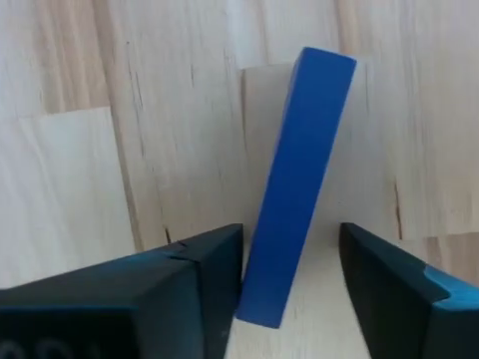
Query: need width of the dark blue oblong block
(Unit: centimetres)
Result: 1.4
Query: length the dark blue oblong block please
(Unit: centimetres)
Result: 7.7
